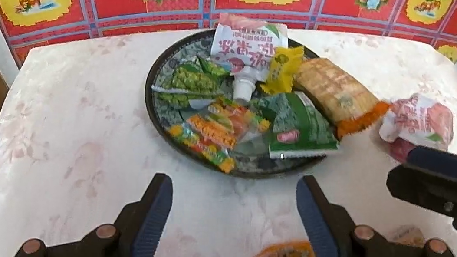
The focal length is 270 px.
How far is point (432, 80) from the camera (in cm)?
28.7
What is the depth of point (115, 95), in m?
0.23
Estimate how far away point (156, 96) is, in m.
0.21
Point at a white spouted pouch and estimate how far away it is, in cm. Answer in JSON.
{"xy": [248, 51], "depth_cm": 23.1}
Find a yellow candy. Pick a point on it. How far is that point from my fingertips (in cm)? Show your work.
Where the fingertips would meet: at (232, 179), depth ≈ 13.1 cm
Yellow candy: at (281, 69), depth ≈ 21.1 cm
Ahead = object depth - fingertip depth = 21.1 - 13.1 = 8.0 cm
Right of the fingertips ≈ 3.9 cm
Down from the fingertips ≈ -6.8 cm
Total distance = sqrt(ahead^2 + right^2 + down^2) = sqrt(8.0^2 + 3.9^2 + (-6.8)^2) = 11.2 cm
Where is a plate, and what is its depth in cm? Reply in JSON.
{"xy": [283, 169], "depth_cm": 17.6}
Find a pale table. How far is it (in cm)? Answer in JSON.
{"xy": [70, 127], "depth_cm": 19.9}
